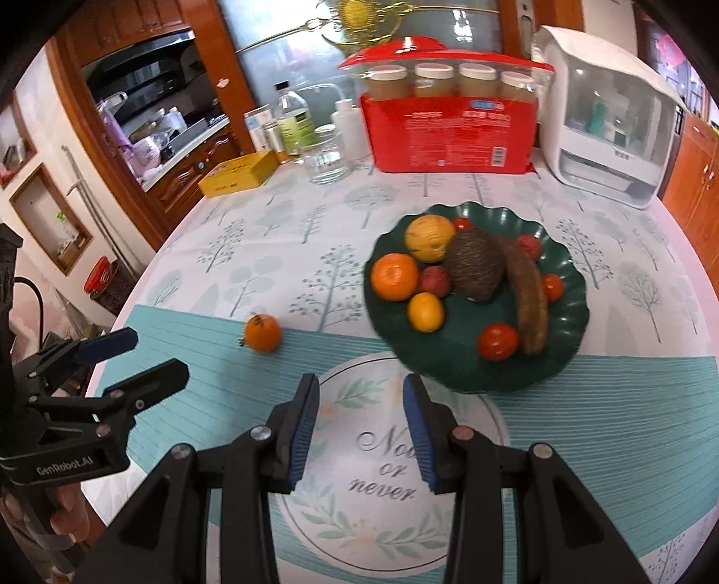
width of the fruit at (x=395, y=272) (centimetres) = 4.6
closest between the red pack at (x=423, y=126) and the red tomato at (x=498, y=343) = red tomato
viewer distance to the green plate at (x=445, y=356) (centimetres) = 22.9
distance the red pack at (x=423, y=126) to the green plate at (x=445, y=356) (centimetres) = 33.8
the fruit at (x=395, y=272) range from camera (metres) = 0.251
